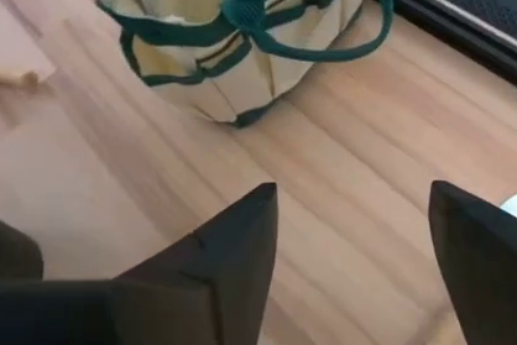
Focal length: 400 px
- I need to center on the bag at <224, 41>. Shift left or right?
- Left.
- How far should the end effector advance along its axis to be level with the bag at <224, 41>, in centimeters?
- 13.5 centimeters.
